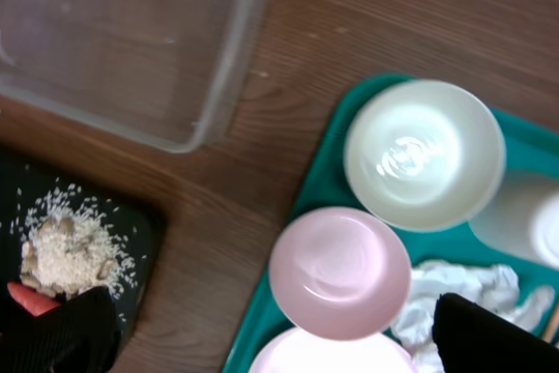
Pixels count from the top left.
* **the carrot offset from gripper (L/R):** Left 10.5 inches
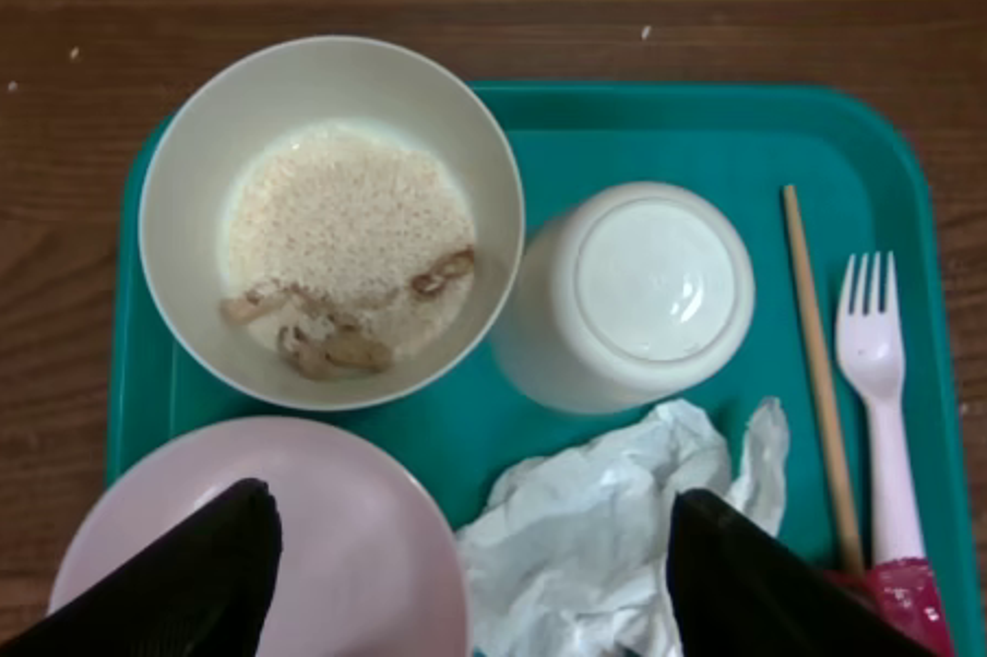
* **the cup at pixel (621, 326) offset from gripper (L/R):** Right 1.5 inches
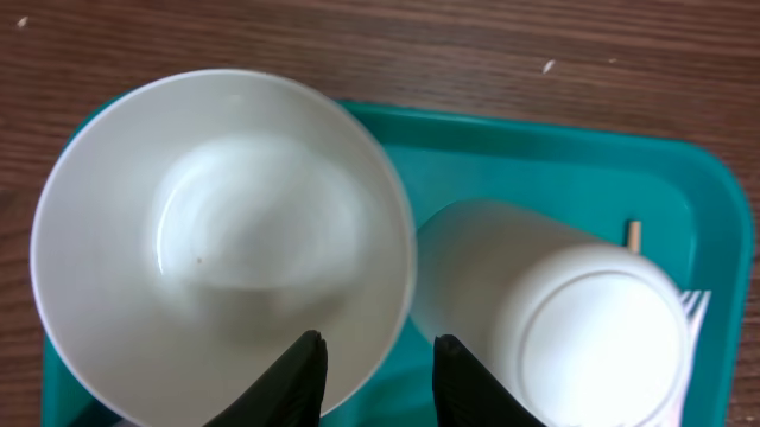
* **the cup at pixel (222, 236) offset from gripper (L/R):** Left 2.6 inches
